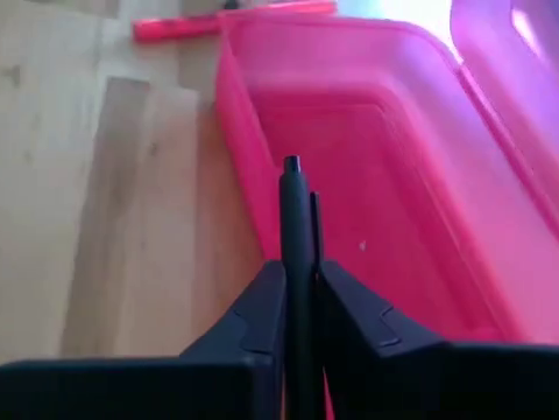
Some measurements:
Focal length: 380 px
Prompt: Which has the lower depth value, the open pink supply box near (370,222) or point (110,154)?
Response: point (110,154)

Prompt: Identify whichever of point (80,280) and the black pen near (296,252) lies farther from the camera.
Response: point (80,280)

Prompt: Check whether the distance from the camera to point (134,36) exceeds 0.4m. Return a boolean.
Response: false

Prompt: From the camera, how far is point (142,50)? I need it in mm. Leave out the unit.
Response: 192

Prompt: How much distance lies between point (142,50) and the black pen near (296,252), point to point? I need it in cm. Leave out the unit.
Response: 15.1

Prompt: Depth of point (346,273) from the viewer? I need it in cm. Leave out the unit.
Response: 9.3

